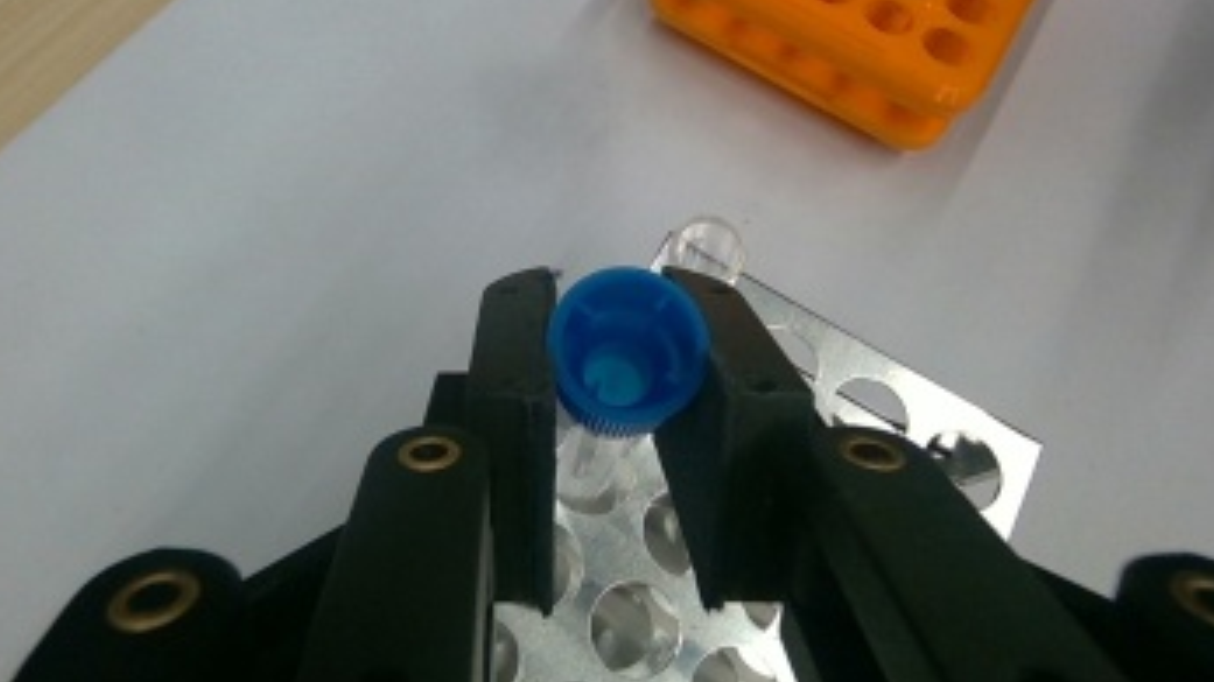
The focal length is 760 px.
- What gripper opening do I need for the blue cap at [627, 347]? I need it in cm.
= 1.8
- How far away does the blue cap at [627, 347] sit from the point where this was shot? I need it in cm.
= 9.3
